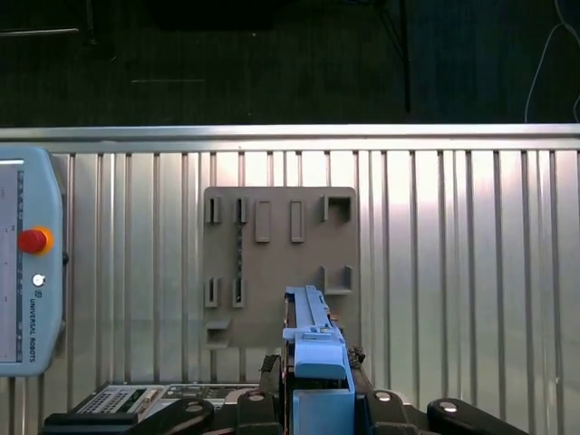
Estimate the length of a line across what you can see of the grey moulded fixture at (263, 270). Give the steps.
Real size ≈ 21.7 cm
Edges: (201, 270), (360, 270)
Size in pixels = 360 - 201 = 159 px
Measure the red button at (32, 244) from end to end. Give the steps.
Real size ≈ 2.9 cm
Edges: (32, 229), (32, 253)
Size in pixels = 253 - 229 = 24 px
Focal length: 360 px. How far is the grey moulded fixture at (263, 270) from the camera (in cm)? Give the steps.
Depth = focal length · real size / size in pixels = 360 · 21.7 / 159 = 49.1 cm
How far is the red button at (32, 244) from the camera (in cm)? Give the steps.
Depth = focal length · real size / size in pixels = 360 · 2.9 / 24 = 43.5 cm
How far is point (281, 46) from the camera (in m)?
1.310
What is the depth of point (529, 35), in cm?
133.2
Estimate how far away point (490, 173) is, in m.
0.501
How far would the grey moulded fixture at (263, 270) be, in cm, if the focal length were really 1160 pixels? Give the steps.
Depth = focal length · real size / size in pixels = 1160 · 21.7 / 159 = 158.3 cm
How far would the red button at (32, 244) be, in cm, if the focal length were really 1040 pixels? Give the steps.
Depth = focal length · real size / size in pixels = 1040 · 2.9 / 24 = 125.7 cm
